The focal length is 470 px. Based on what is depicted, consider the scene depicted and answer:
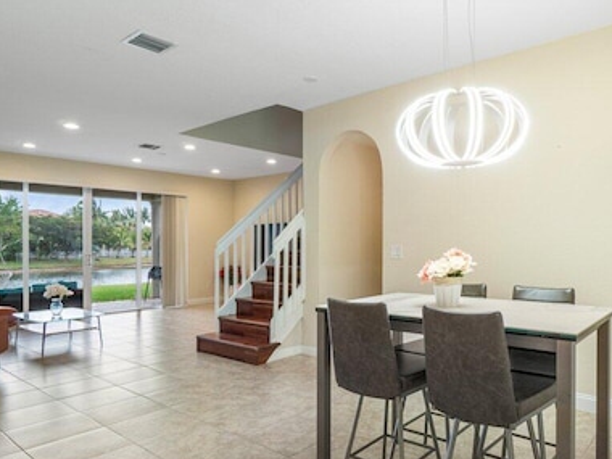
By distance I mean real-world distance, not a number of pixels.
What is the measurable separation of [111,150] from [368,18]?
19.4 ft

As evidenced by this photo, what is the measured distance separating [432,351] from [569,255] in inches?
79.2

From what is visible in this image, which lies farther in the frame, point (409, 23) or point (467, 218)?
point (467, 218)

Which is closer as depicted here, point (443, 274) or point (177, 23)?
point (443, 274)

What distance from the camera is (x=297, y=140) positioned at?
7.92 meters

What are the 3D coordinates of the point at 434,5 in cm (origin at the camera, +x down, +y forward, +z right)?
(-143, 297, 83)

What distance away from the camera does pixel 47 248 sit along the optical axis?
29.2 feet

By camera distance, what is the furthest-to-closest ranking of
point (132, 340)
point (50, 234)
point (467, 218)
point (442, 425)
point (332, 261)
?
1. point (50, 234)
2. point (132, 340)
3. point (332, 261)
4. point (467, 218)
5. point (442, 425)

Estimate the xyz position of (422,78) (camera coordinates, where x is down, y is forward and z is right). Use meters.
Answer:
(-1.38, 4.23, 1.09)

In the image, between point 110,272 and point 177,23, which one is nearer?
point 177,23

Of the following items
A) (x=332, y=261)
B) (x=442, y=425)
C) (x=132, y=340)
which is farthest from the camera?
(x=132, y=340)

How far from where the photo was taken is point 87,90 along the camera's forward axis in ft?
16.5

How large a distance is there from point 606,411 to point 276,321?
3.66m

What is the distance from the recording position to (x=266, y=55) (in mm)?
3957

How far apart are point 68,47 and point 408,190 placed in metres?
2.94

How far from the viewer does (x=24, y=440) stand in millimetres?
3248

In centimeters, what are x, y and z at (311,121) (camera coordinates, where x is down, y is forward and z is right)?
(-121, 542, 10)

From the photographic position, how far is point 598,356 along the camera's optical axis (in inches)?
79.2

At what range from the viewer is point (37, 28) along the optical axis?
368 cm

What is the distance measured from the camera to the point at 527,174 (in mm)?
3473

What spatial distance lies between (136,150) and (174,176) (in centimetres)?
226

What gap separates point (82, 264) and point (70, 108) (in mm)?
4240

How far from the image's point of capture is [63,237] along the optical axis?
358 inches
